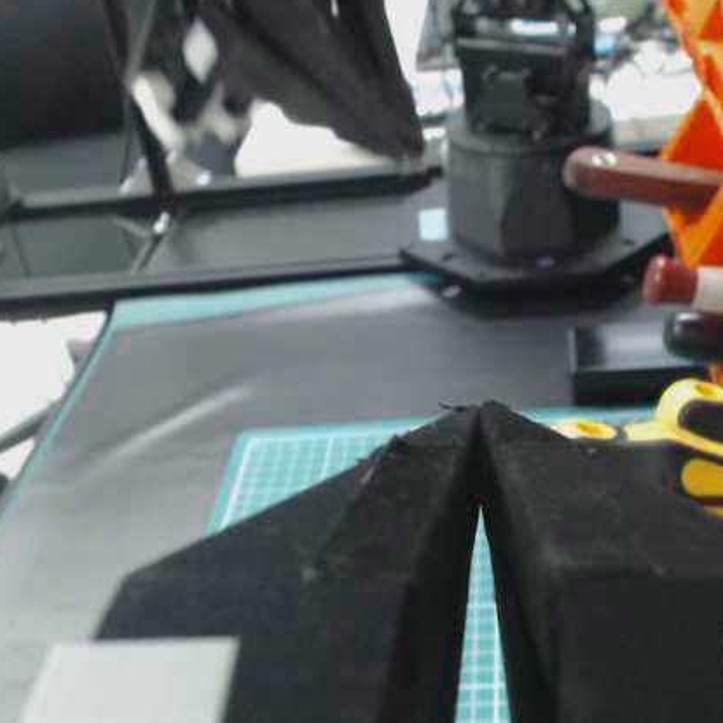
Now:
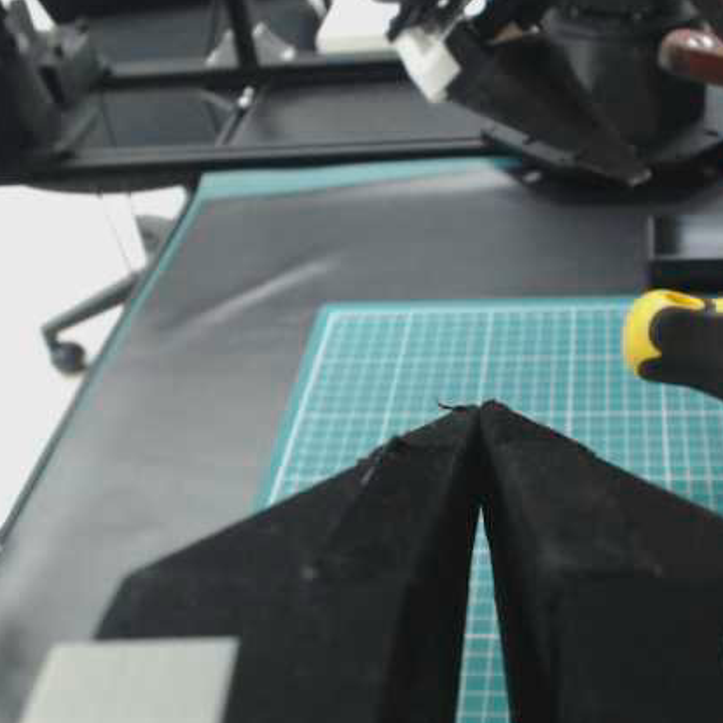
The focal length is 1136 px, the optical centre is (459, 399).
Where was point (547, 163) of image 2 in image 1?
[465, 278]
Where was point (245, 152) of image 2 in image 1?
[160, 279]
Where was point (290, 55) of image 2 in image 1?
[206, 179]
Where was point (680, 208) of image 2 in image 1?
[599, 319]
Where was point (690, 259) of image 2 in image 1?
[613, 369]
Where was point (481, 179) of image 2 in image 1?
[399, 296]
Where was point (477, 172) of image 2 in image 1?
[395, 289]
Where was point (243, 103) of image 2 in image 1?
[159, 230]
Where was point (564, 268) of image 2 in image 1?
[487, 383]
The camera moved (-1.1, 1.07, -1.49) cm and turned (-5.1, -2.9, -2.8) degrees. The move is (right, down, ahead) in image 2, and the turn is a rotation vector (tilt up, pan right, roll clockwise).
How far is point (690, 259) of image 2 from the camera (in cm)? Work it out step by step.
In image 1: (613, 369)
Lens distortion: small
Corrected for the turn = (613, 369) rotated by (5.1, 2.9, 2.8) degrees = (677, 276)
Parallax in y = 276 - 259 = 17 px
Pixels from centre = 276 - 399 = -123 px
Depth = (focal length * move down - pixels from centre * move ahead) / parallax = (1136 * 1.07 - (-123) * (-1.49)) / 17 = (1215.52 - 183.27) / 17 = 1032.25 / 17 = 60.7 cm
